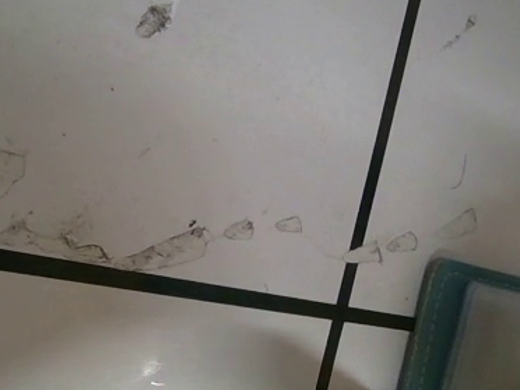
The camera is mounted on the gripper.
depth reading for the pale card seen at column 518, row 361: 16.7 cm
depth reading for the surface at column 24, row 138: 9.9 cm
the surface at column 336, row 369 observed depth: 13.9 cm
the surface at column 111, row 294 depth estimate: 10.9 cm
range to the surface at column 40, row 141: 10.1 cm
the surface at column 28, row 366 camera depth: 10.2 cm
nearer to lens (the surface at column 363, row 126 / the surface at column 143, row 17): the surface at column 143, row 17
